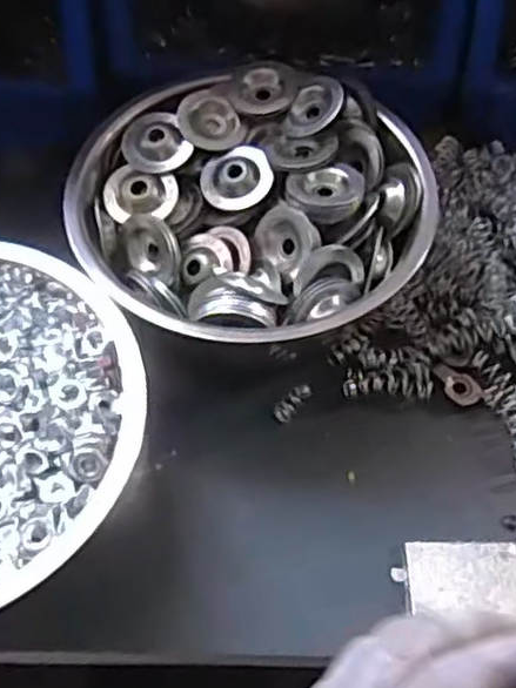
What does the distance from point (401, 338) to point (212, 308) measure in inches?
4.73

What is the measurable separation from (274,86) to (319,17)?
72 millimetres

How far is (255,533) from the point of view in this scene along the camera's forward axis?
39.2cm

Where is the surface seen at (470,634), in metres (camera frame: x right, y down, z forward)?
(0.065, 0.090, 0.239)

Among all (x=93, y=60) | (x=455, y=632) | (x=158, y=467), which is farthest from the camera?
(x=93, y=60)

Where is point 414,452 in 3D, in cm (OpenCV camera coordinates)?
(8.1, 5.6, 40.6)

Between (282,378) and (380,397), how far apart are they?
0.05 metres

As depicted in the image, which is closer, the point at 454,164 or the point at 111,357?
the point at 111,357

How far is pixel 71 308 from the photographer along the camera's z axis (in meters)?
0.37

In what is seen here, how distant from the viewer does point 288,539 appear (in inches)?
15.35

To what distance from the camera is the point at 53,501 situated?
1.064 ft

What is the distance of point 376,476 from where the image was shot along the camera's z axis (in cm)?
40.0

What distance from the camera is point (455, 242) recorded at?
450 mm

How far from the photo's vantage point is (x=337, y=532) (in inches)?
15.32

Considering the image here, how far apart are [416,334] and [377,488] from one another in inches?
3.62

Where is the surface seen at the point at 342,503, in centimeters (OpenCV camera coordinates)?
(4.3, 8.1, 39.6)

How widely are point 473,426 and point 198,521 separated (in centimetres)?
15.1

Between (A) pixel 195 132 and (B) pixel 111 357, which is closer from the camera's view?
(B) pixel 111 357

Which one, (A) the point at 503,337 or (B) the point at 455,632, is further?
(A) the point at 503,337

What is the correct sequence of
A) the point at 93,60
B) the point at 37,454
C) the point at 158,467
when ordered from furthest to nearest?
1. the point at 93,60
2. the point at 158,467
3. the point at 37,454

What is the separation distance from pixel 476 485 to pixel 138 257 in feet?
0.69

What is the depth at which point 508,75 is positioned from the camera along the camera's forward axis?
0.45m

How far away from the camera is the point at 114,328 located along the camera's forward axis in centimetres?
36.4
